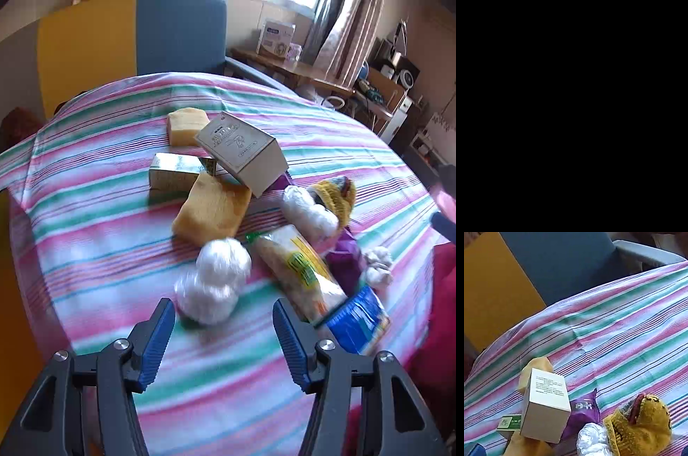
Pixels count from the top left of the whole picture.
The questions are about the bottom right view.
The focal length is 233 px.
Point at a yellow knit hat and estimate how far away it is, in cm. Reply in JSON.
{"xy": [642, 431], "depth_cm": 21.7}
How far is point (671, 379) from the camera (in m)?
0.286
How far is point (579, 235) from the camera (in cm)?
82.3
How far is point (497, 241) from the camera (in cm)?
80.5
